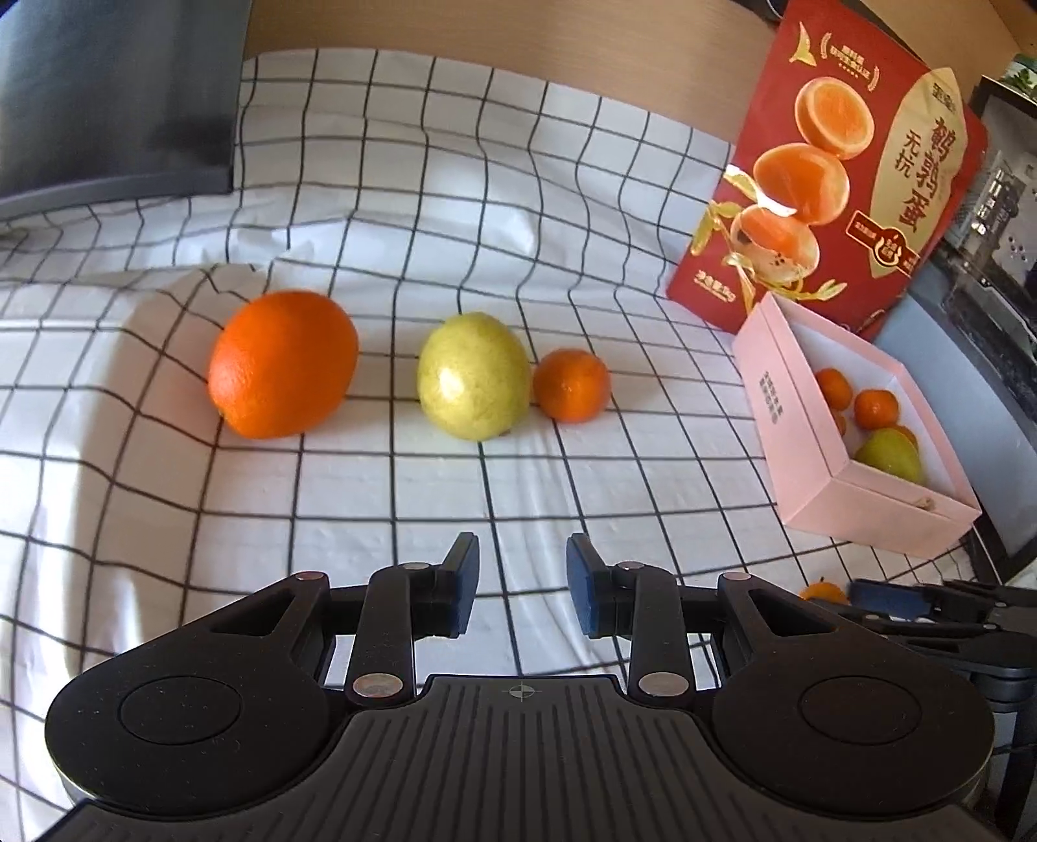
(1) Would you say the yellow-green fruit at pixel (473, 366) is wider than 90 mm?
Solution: no
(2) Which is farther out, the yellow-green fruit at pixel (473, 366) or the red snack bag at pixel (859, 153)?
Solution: red snack bag
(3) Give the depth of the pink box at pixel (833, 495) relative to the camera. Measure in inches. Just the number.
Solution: 10.0
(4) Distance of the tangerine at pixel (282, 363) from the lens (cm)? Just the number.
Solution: 19.5
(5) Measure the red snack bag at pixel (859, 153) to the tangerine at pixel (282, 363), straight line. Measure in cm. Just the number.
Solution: 45.4
